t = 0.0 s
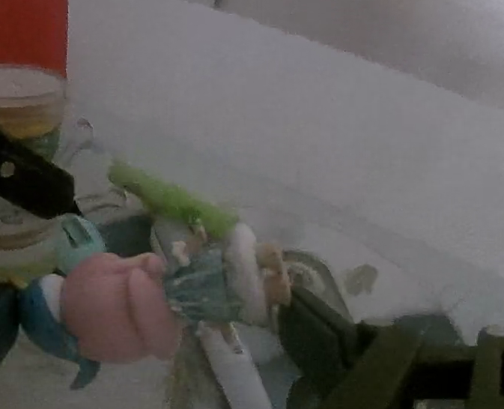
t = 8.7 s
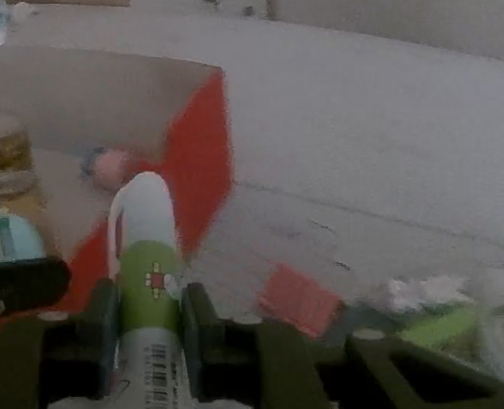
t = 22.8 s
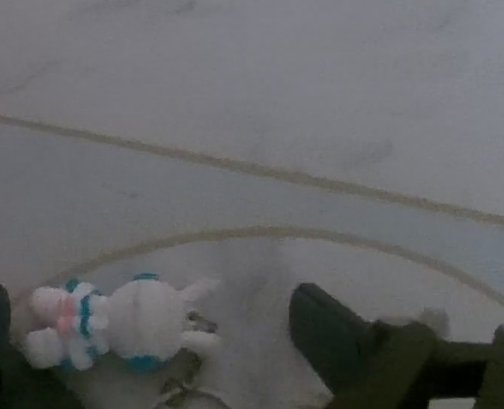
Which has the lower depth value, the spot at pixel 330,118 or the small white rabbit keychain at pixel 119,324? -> small white rabbit keychain at pixel 119,324
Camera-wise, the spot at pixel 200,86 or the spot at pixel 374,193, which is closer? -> spot at pixel 374,193
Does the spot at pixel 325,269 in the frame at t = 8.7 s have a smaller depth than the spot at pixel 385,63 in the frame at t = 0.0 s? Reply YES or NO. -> YES
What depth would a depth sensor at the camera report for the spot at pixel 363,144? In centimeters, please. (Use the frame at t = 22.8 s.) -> 20.6
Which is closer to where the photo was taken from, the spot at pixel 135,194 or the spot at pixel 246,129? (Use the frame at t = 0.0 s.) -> spot at pixel 135,194
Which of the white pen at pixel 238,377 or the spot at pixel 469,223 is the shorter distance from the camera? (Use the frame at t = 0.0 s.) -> white pen at pixel 238,377
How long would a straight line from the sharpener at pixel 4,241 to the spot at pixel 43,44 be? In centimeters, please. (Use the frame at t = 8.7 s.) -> 58.2
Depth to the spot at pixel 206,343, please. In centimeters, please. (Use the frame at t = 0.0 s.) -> 25.7
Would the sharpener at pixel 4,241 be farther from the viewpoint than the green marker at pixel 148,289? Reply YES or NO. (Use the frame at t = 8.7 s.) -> YES
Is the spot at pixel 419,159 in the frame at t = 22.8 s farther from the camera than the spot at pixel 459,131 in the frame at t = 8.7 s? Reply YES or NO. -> NO
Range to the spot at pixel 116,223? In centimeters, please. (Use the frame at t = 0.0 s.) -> 32.5
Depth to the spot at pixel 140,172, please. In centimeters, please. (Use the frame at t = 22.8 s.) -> 19.9
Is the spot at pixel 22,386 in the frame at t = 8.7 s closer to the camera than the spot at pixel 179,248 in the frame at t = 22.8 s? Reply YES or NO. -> YES
